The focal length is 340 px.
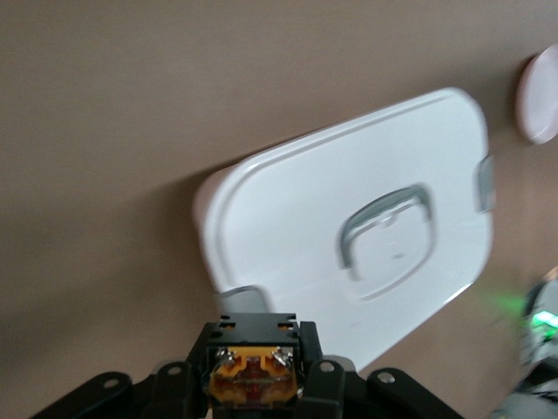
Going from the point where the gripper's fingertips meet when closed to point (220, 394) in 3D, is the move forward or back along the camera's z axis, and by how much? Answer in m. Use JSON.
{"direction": "back", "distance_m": 0.045}

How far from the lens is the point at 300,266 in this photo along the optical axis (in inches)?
10.96

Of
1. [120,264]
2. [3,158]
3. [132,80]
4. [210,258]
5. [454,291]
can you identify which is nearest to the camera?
[210,258]

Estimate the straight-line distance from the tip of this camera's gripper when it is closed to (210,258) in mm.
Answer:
98

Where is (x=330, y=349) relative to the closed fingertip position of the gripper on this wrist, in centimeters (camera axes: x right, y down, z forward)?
(5.5, 6.3, 14.5)

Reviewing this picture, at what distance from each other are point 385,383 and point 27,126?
35.0 cm

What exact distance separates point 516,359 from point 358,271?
0.829 meters

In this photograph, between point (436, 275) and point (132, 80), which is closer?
point (132, 80)

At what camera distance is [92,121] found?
324mm

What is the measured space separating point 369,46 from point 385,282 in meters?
0.330

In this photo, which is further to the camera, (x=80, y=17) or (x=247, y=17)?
(x=247, y=17)

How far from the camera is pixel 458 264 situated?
0.382 metres

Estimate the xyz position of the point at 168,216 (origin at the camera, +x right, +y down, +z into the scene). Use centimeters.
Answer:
(-12.5, 0.4, 37.4)

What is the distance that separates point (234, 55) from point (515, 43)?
0.568 meters

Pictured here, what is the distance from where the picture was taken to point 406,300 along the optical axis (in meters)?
0.348

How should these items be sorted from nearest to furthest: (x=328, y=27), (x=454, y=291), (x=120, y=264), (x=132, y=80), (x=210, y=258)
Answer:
(x=210, y=258) → (x=132, y=80) → (x=120, y=264) → (x=454, y=291) → (x=328, y=27)

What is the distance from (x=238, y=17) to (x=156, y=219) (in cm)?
24.2

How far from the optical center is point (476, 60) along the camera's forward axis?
0.582 meters

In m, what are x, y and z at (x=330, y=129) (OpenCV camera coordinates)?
(0.041, -0.069, 0.280)

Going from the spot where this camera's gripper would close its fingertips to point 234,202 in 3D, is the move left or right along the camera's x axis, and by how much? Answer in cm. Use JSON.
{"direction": "left", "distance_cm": 2.4}

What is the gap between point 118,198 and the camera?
13.60 inches

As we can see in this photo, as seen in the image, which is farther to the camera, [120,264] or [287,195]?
[120,264]

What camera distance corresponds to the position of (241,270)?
25.4cm

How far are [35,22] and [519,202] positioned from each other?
2.837ft

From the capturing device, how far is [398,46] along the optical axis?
492 mm

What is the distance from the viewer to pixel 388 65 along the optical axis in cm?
48.9

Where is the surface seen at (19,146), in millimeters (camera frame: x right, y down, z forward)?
(-234, -60, 299)
